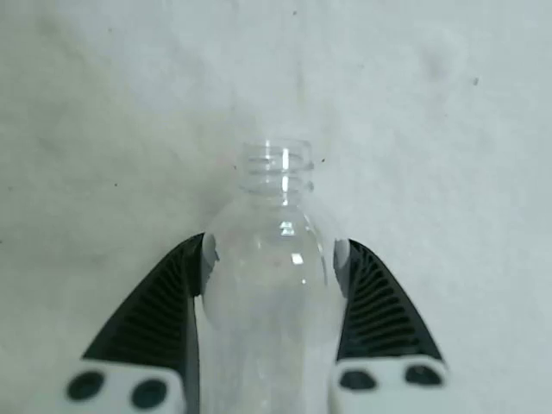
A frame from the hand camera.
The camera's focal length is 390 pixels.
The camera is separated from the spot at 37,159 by 0.128 m.
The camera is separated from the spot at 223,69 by 0.128 m.
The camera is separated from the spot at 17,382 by 0.146 m.
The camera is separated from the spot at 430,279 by 0.148 m.
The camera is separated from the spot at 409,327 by 0.094 m.
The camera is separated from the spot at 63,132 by 0.127 m.
